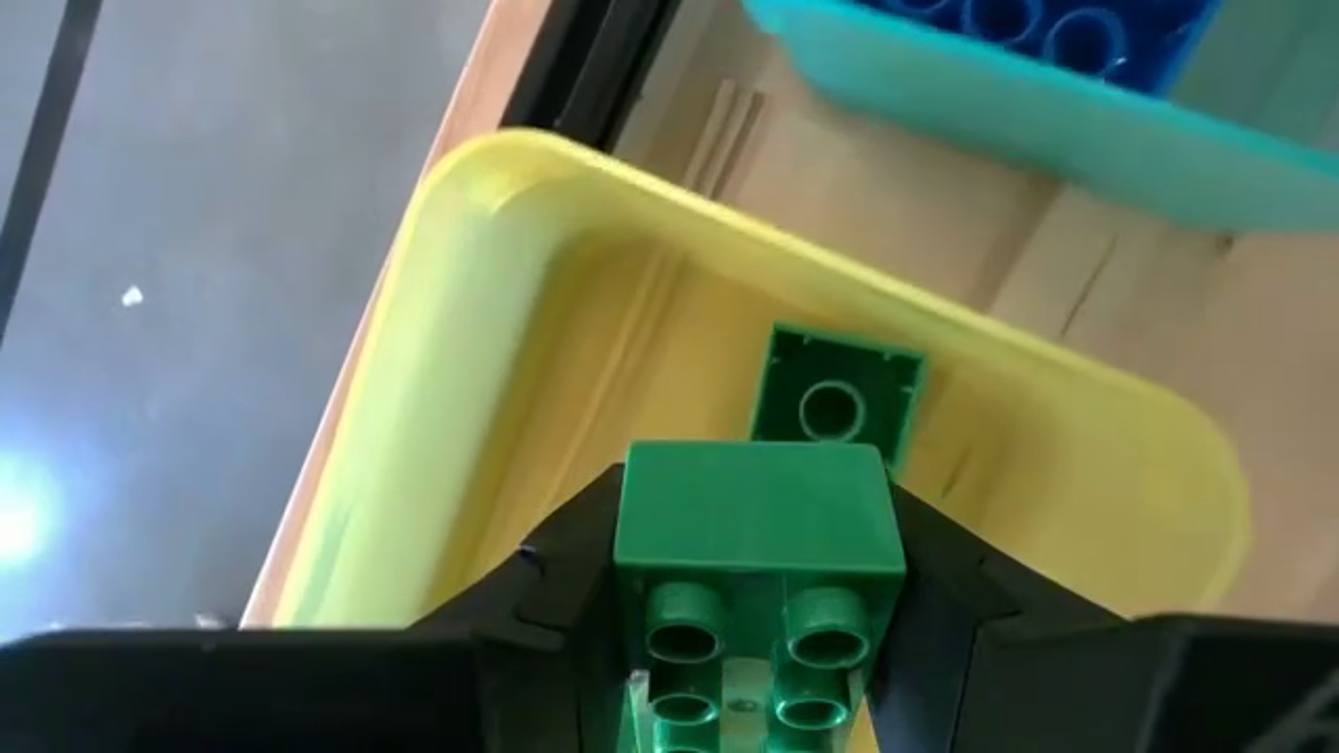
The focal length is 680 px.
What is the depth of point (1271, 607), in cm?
14.4
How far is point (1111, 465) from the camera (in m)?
0.15
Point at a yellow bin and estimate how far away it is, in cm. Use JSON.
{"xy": [588, 293], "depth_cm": 16.3}
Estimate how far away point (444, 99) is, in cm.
108.0
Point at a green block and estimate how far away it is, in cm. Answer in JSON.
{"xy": [840, 390], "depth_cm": 13.6}
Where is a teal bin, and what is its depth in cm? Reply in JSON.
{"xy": [1193, 166], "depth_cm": 9.8}
